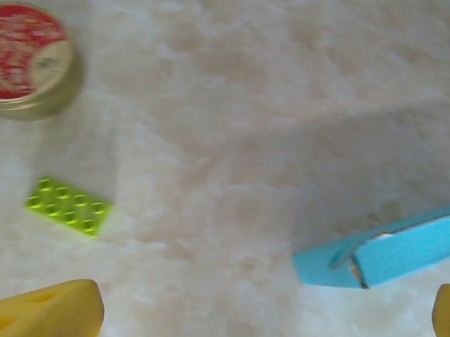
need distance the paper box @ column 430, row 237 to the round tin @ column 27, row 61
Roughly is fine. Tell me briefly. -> Roughly 34 centimeters.
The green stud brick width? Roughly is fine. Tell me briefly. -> Somewhere near 3 centimeters.
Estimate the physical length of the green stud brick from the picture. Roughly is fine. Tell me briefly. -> Roughly 6 centimeters at its longest.
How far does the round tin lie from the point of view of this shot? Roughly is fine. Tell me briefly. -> Estimated at 29 centimeters.
